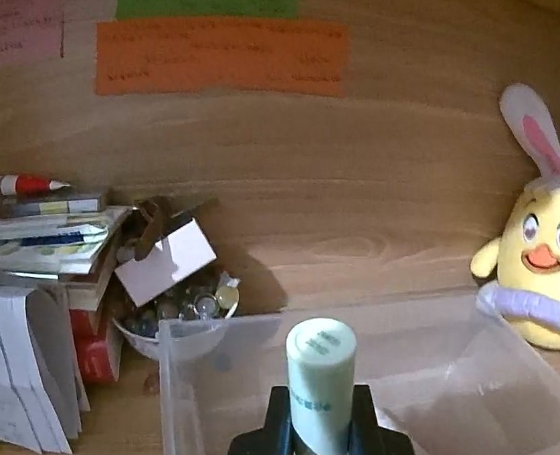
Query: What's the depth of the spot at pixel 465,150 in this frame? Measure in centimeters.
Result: 39.4 cm
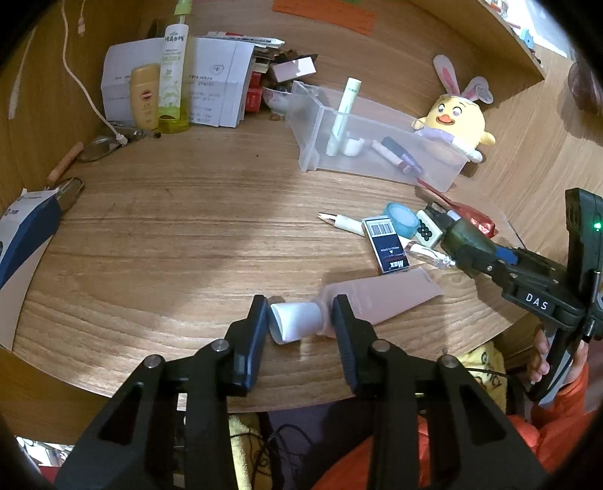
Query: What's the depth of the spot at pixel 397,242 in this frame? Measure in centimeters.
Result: 17.8 cm
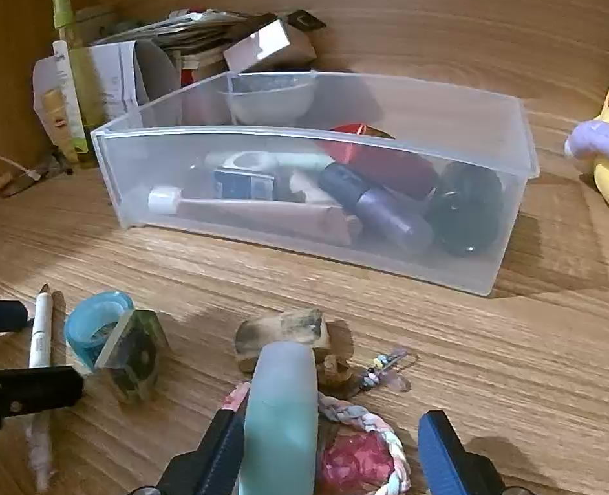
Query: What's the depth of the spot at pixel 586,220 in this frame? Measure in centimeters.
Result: 25.3 cm
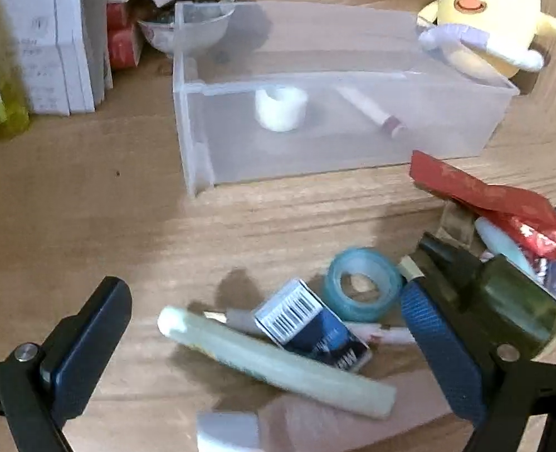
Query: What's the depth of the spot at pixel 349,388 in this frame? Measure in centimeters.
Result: 12.3 cm
